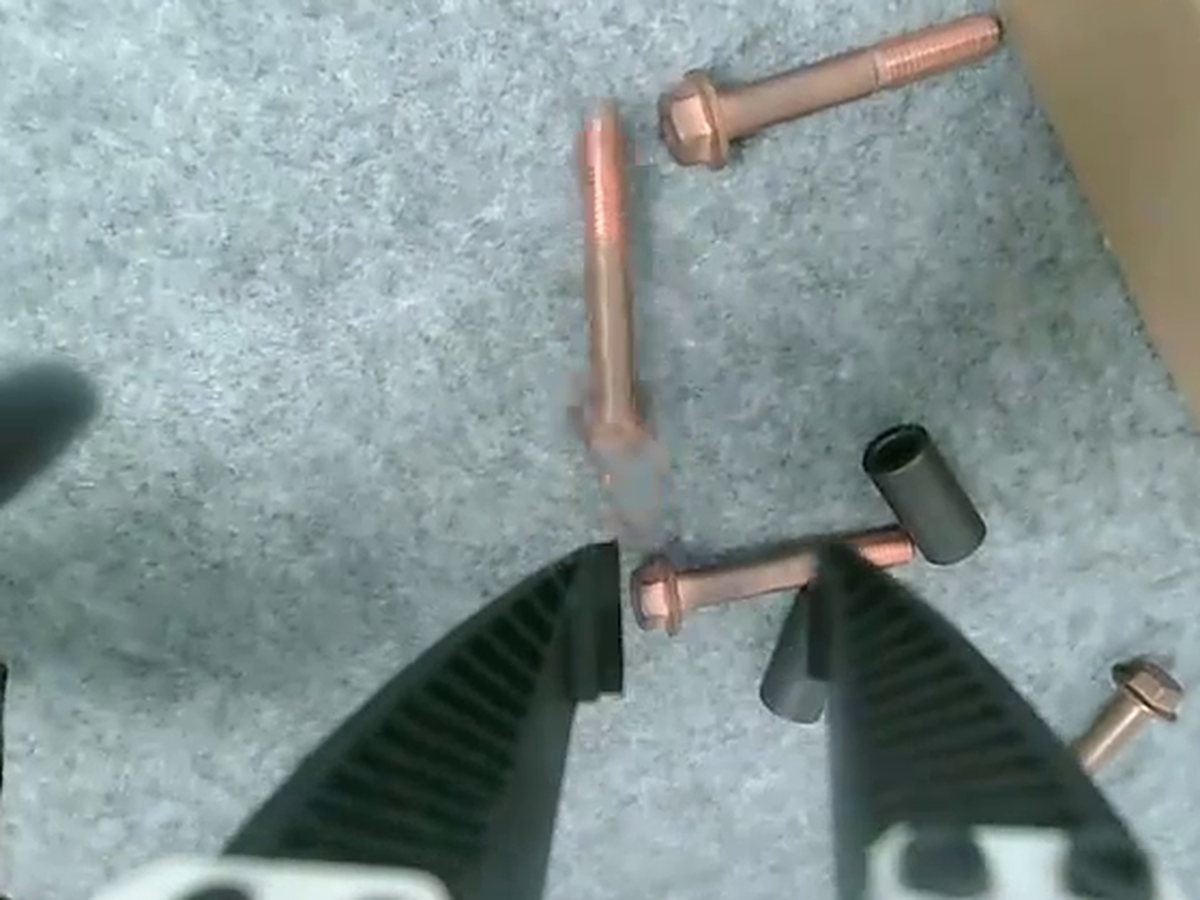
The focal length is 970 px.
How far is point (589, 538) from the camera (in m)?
0.242
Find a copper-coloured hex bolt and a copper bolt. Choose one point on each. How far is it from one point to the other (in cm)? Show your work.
Copper-coloured hex bolt: pixel (1147, 697), depth ≈ 28.2 cm
Copper bolt: pixel (703, 117), depth ≈ 19.5 cm
Offset across the image ≈ 19.3 cm
Depth offset = 28.2 - 19.5 = 8.7 cm
Distance = √(offset across the image² + depth offset²) = √(19.3² + 8.7²) = 21.2 cm
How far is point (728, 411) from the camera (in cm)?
23.7
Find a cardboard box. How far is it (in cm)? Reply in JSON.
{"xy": [1194, 31], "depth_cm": 15.7}
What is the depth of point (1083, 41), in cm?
18.8
